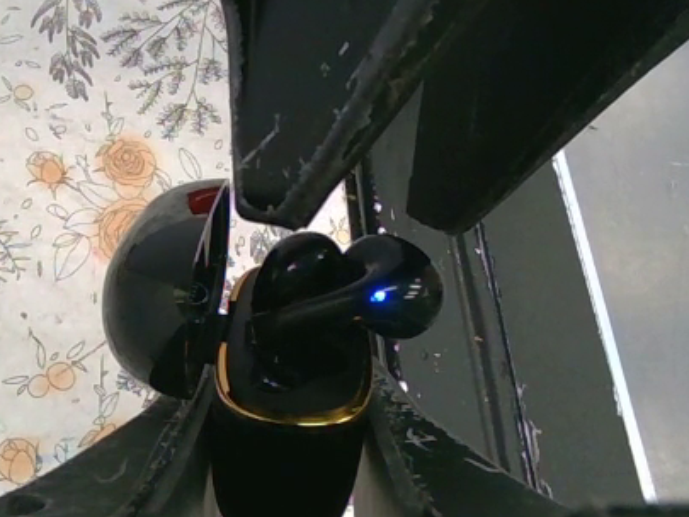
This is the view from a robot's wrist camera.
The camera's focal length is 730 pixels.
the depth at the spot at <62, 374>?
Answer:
About 0.305 m.
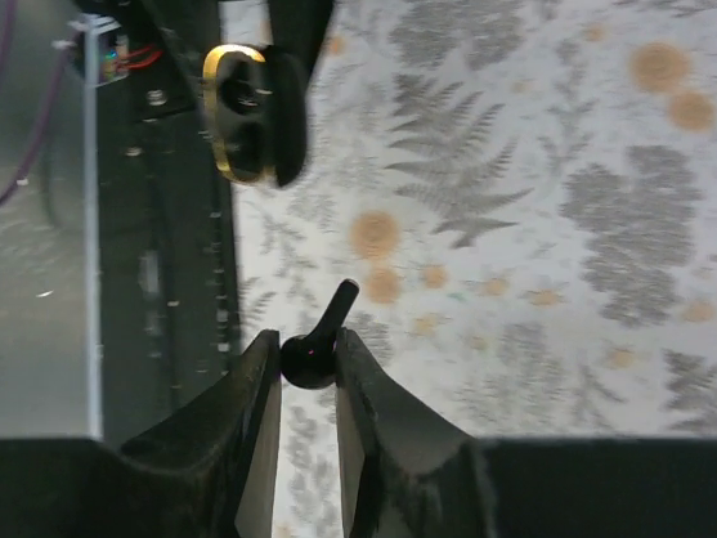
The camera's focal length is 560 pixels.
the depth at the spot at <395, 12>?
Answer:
About 0.476 m.
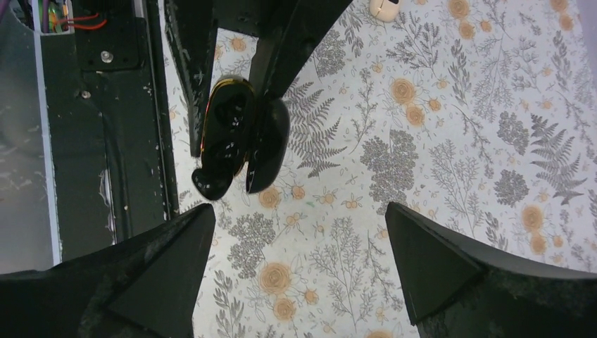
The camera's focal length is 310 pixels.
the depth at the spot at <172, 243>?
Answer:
About 0.102 m.
